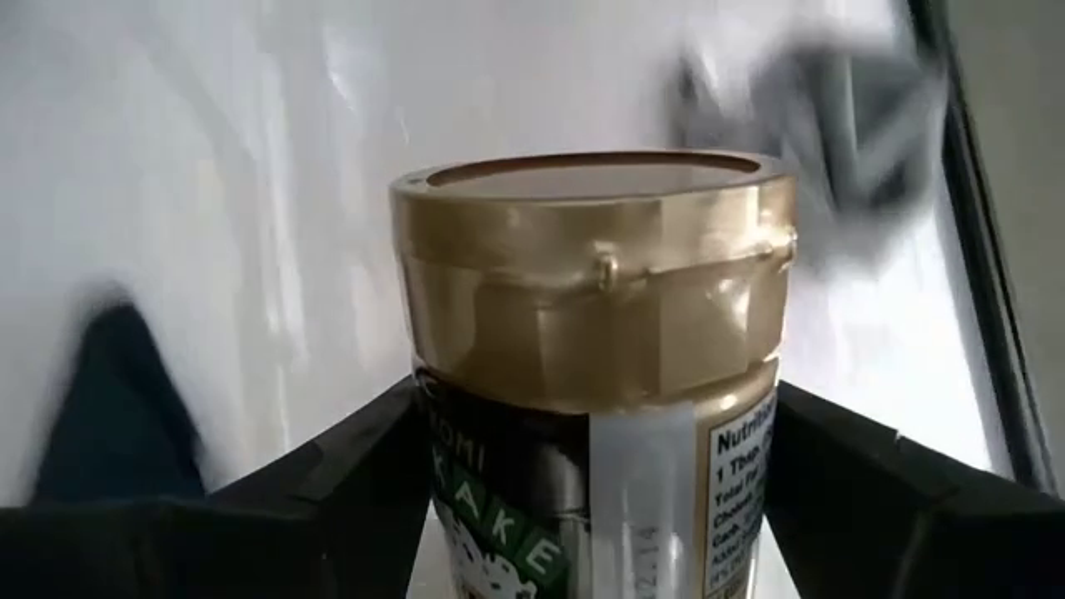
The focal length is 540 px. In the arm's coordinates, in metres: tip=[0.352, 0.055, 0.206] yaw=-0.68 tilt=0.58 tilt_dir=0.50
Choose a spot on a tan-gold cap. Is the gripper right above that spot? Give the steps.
Tan-gold cap: at (593, 263)
Going straight down, the gripper lands at: (594, 392)
Gap right in the image: about -0.017 m
Gap up in the image: about 0.015 m
Image right, in the arm's axes = (cos(yaw), sin(yaw)) = (cos(-0.68), sin(-0.68)) = (0.778, -0.629)
Image up, in the arm's axes = (-sin(yaw), cos(yaw)) = (0.629, 0.778)
Move = gap right * image right + gap up * image up = -0.017 * (0.778, -0.629) + 0.015 * (0.629, 0.778) = (-0.004, 0.022) m
Target = tip + move = (0.352, 0.055) + (-0.004, 0.022) = (0.348, 0.077) m
Distance to move = sqrt((-0.004)^2 + 0.022^2) = 0.022 m
Lined up (within 0.02 m)? 0.022 >= 0.02, so no
